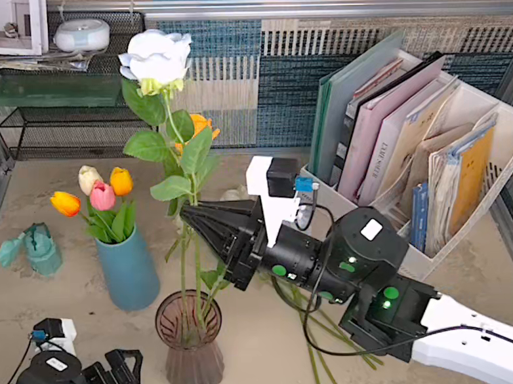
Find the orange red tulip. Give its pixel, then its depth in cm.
(69, 204), 74.3 cm
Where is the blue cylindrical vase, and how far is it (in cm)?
(126, 260), 81.3 cm
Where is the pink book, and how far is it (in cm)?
(361, 149), 93.4 cm
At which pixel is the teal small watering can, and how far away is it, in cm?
(35, 247), 95.5 cm
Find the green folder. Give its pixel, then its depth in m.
(324, 147), 1.010 m
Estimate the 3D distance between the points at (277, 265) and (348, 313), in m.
0.090
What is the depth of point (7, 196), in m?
1.159
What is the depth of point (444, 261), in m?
1.031
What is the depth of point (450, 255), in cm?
104.2
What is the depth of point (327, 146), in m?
1.005
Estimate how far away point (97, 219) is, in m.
0.771
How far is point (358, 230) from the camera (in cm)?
47.2
